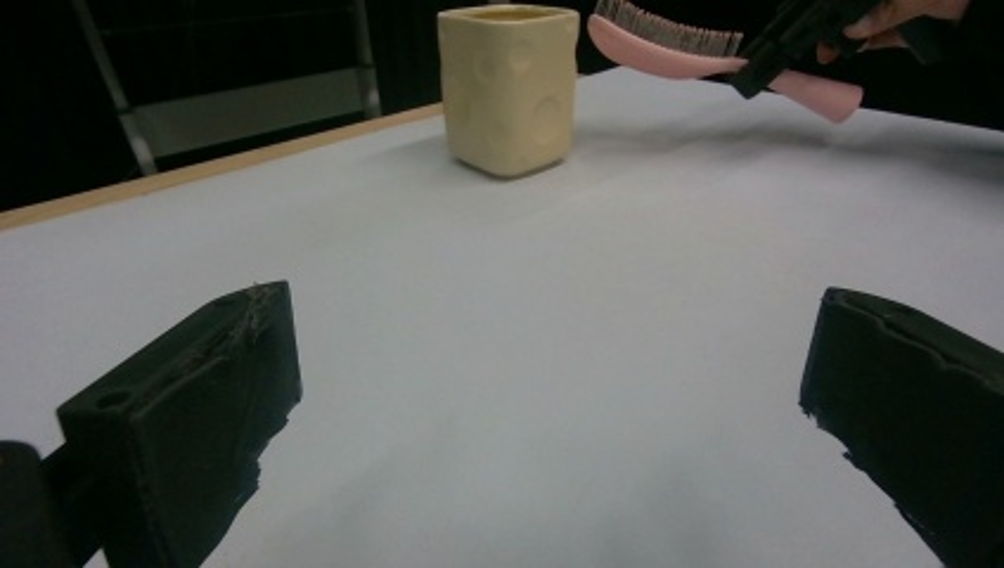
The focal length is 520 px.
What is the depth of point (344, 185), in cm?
38.7
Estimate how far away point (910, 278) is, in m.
0.28
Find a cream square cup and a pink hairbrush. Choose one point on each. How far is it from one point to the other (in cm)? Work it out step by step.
Cream square cup: pixel (507, 41), depth ≈ 33.1 cm
Pink hairbrush: pixel (657, 46), depth ≈ 39.5 cm
Offset across the image ≈ 11.9 cm
Depth offset = 39.5 − 33.1 = 6.4 cm
Distance = √(offset across the image² + depth offset²) = √(11.9² + 6.4²) = 13.5 cm
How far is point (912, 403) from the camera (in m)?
0.07
